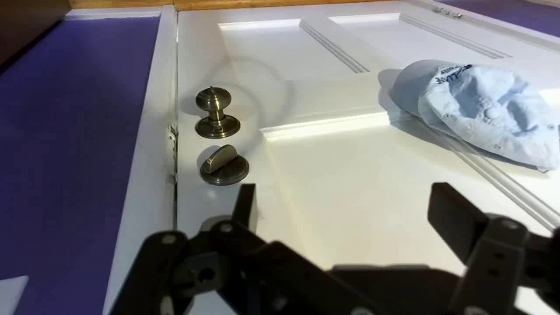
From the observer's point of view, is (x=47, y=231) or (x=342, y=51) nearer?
(x=47, y=231)

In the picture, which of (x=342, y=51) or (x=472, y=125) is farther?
(x=342, y=51)

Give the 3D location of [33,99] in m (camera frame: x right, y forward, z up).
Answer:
(-0.485, 0.626, 0.117)

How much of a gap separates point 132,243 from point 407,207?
30.4 cm

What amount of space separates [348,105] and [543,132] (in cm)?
27.4

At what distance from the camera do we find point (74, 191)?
0.414 metres

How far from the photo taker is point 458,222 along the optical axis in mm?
134

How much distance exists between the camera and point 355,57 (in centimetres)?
78.0

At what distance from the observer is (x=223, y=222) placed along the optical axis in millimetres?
117

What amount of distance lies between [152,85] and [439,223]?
58.4cm

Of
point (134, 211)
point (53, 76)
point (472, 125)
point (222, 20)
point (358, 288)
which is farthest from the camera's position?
point (222, 20)

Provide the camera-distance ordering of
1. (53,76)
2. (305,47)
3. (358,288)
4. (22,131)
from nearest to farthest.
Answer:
(358,288) → (22,131) → (53,76) → (305,47)

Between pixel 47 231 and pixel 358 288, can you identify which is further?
pixel 47 231

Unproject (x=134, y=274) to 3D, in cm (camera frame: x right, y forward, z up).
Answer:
(-4.2, 9.2, -3.3)

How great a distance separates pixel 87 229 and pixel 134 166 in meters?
0.086

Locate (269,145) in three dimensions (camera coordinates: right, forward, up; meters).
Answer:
(-0.020, 0.489, 0.020)

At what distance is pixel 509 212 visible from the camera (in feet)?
1.224

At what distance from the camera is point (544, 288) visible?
0.373ft

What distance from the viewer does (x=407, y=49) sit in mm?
864

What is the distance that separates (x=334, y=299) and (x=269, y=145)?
1.386ft

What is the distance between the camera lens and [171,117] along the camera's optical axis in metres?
0.518

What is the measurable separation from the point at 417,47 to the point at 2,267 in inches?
37.38

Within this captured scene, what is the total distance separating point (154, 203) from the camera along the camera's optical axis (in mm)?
351
